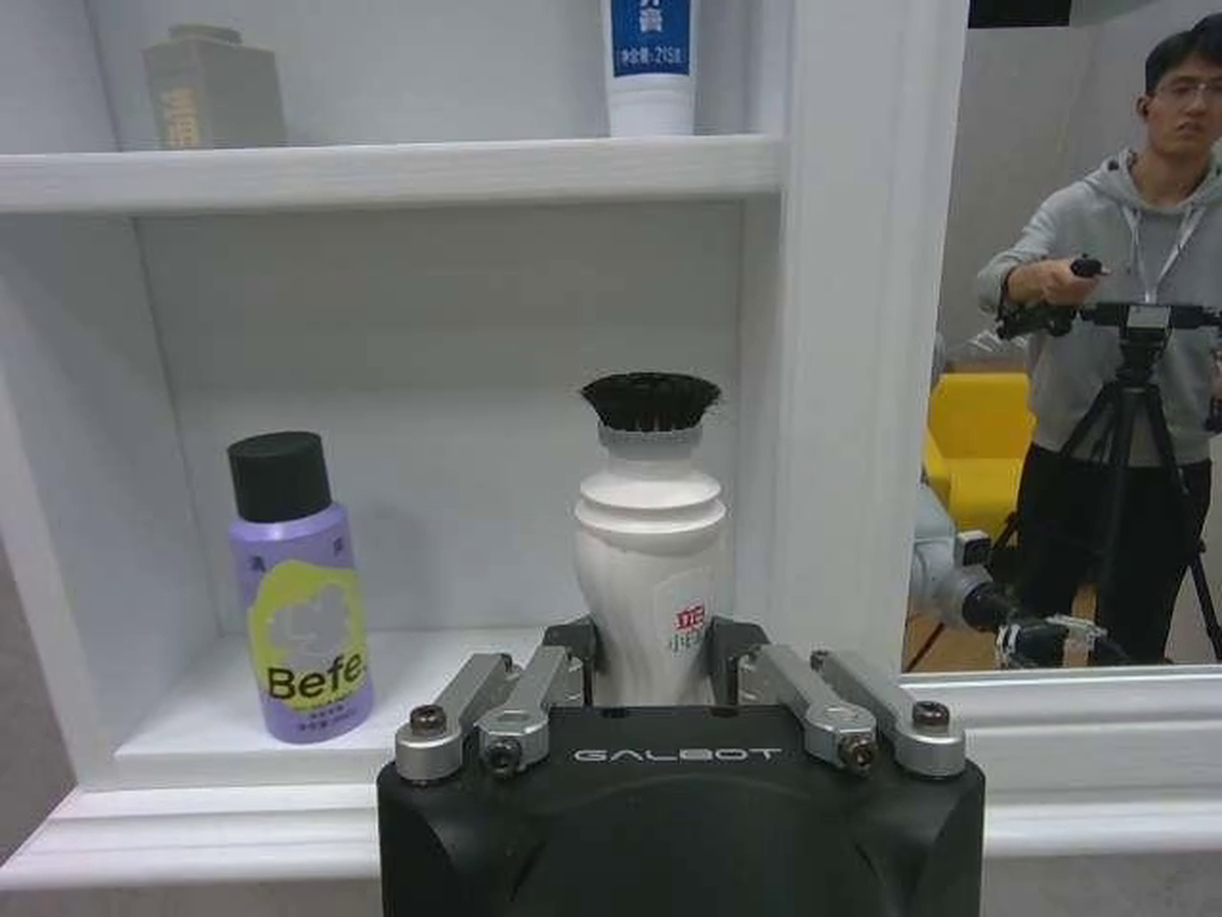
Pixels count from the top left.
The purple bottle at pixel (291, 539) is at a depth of 28 cm.
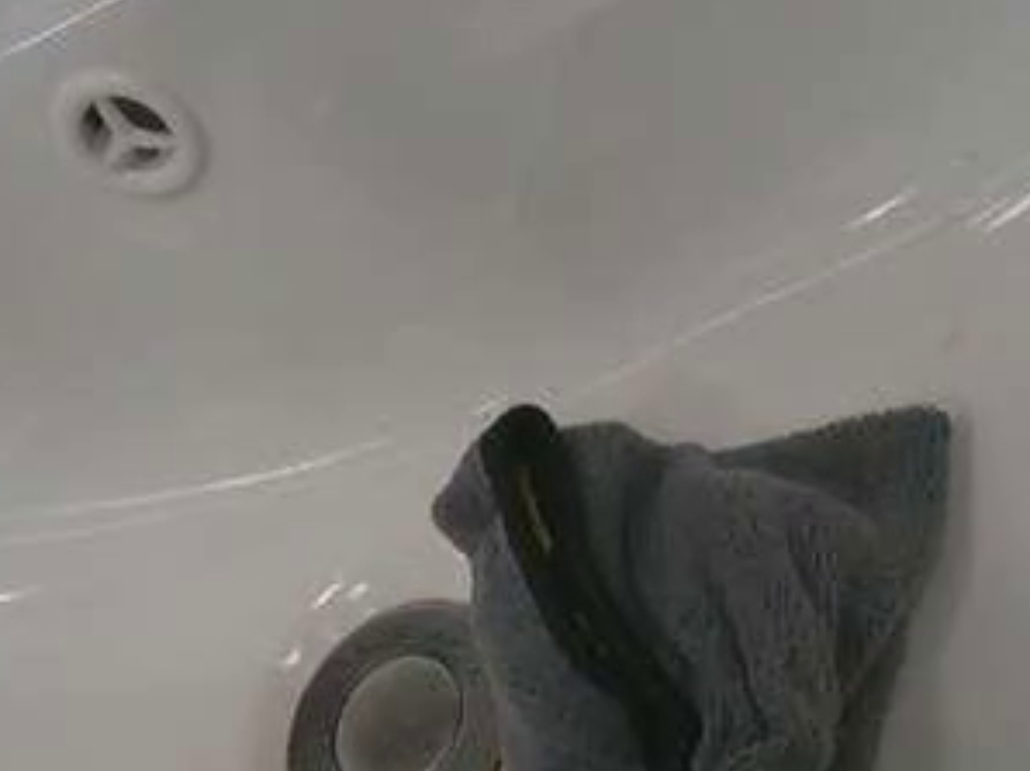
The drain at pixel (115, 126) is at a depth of 26 cm.
